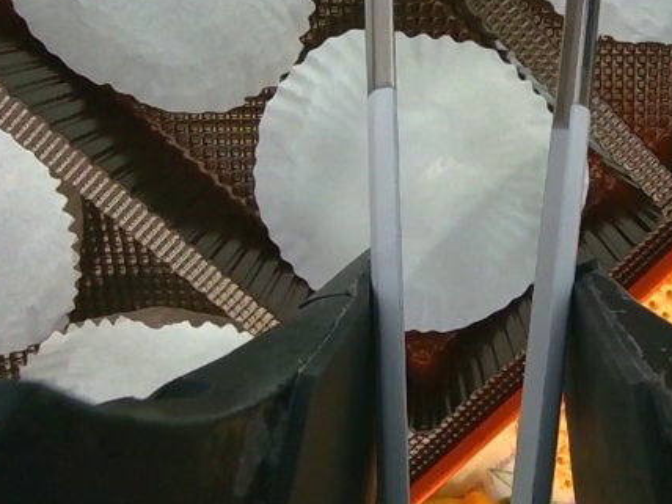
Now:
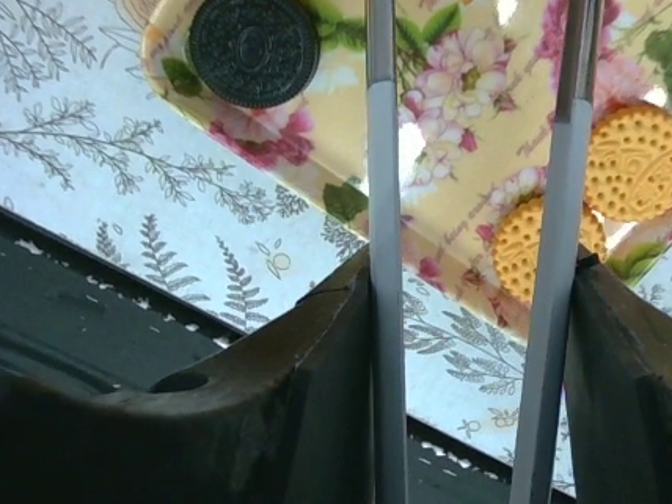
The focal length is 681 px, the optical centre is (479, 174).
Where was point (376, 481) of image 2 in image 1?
on the gripper
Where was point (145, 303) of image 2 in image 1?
out of view
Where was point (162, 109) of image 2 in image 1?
out of view
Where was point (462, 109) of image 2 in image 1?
out of view
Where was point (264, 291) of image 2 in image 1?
out of view
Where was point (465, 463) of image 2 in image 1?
out of view
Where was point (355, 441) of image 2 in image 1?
on the gripper
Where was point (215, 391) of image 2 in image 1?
on the gripper
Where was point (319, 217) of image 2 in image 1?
out of view
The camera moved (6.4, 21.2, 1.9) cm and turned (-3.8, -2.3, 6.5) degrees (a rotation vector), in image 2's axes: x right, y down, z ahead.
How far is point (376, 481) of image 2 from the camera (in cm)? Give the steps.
Match in image 1: it moves with the camera, so can't triangulate
Depth ≈ 11.3 cm
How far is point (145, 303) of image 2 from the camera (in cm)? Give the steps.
Match in image 1: out of view, so can't triangulate
Depth ≈ 29.0 cm
